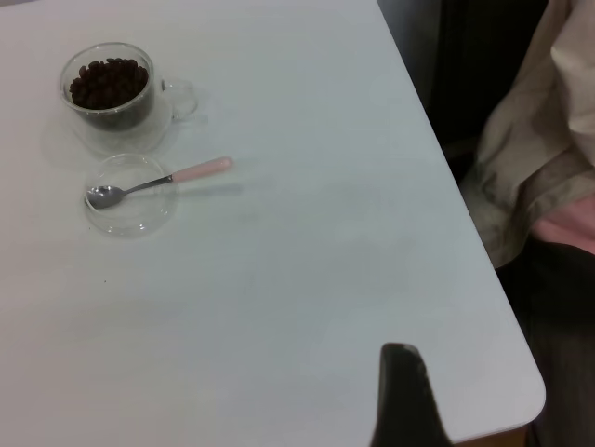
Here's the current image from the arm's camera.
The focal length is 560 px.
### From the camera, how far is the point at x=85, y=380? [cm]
The range from the camera to the point at x=85, y=380 is 46.9 cm.

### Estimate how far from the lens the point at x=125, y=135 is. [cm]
Relative to the camera, the point at x=125, y=135 sits at a depth of 55.8 cm.

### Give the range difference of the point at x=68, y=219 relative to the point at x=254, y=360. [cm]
Measured from the camera, the point at x=68, y=219 sits behind the point at x=254, y=360 by 7.7 cm.

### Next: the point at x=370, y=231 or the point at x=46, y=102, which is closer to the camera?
For the point at x=370, y=231 versus the point at x=46, y=102, closer to the camera is the point at x=370, y=231.

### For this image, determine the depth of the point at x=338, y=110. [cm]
The depth at the point at x=338, y=110 is 60.5 cm.

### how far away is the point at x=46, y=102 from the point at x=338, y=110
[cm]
The direct distance between the point at x=338, y=110 and the point at x=46, y=102 works out to 31.8 cm.

